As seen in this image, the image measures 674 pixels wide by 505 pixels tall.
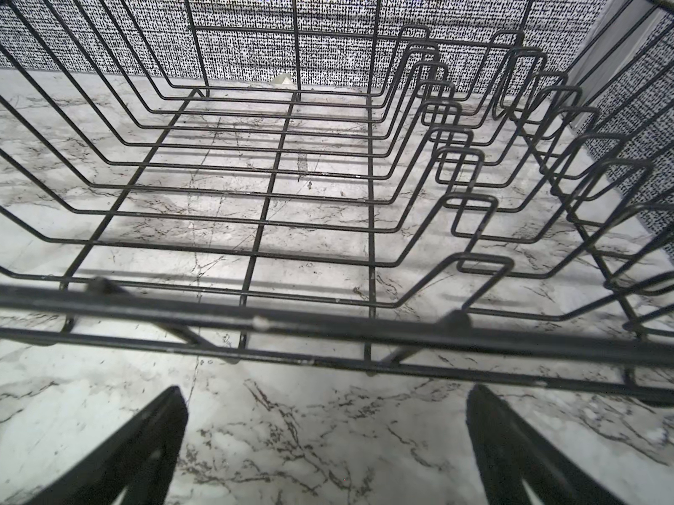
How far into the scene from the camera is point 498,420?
0.081 m

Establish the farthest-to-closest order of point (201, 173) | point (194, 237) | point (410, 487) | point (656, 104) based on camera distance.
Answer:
point (656, 104) → point (201, 173) → point (194, 237) → point (410, 487)

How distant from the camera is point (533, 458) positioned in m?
0.069

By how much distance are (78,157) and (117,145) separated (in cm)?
3.3

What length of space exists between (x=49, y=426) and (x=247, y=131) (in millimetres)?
255

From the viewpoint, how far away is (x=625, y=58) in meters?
0.334

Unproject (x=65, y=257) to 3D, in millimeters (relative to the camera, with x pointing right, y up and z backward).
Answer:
(-196, -3, -193)

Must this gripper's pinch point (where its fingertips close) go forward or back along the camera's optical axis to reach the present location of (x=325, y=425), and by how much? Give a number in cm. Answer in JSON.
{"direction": "forward", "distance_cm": 5.4}

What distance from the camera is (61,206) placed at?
0.219 metres

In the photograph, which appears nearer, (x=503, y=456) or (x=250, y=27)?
(x=503, y=456)

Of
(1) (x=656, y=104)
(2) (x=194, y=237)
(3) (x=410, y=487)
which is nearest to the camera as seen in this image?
(3) (x=410, y=487)

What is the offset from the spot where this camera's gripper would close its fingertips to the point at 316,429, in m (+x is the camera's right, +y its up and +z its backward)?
(-0.006, -0.039, -0.053)

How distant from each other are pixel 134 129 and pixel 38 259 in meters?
0.155

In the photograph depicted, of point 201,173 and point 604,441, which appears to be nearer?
point 604,441

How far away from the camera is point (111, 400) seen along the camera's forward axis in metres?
0.149

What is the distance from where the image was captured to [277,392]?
0.515ft

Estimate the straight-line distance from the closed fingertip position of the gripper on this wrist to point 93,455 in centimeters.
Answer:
6.0

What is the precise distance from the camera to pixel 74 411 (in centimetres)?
14.5

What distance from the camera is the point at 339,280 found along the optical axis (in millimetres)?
197

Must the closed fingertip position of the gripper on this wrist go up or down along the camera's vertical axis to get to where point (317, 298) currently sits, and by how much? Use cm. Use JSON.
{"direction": "up", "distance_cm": 1.9}

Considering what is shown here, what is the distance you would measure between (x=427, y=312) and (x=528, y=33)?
14.75 inches

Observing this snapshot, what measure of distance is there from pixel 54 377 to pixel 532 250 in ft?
1.056

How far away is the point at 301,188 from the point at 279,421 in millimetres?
166

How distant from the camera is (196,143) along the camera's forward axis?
274 millimetres

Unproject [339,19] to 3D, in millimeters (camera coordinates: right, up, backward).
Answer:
(3, 273, -342)

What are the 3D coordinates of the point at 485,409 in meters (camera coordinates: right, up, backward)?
(0.044, -0.044, -0.088)

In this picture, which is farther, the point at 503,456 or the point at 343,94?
the point at 343,94
